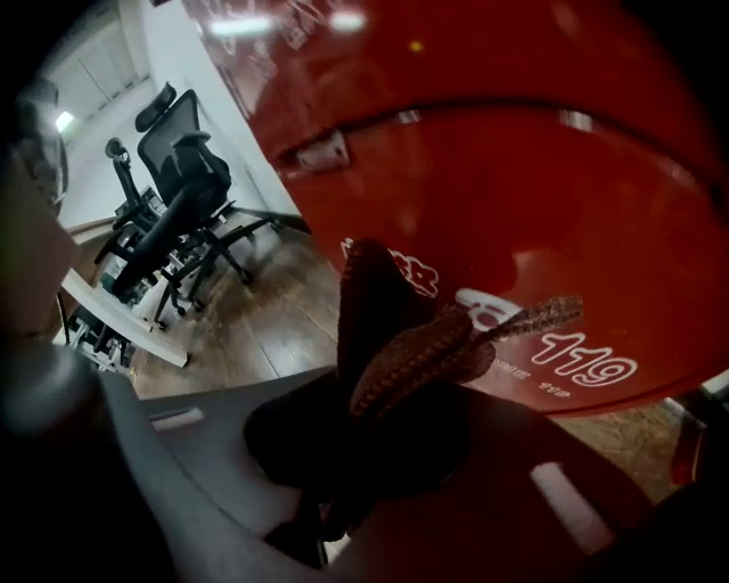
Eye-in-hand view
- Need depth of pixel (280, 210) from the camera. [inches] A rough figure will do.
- approximately 28 inches
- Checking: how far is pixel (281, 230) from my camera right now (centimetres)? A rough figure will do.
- approximately 80 centimetres
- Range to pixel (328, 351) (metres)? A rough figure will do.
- approximately 0.37 metres
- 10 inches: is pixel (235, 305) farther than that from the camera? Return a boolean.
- true
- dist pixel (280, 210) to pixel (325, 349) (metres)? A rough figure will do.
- approximately 0.69 metres
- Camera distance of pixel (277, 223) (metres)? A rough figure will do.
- approximately 0.81 metres
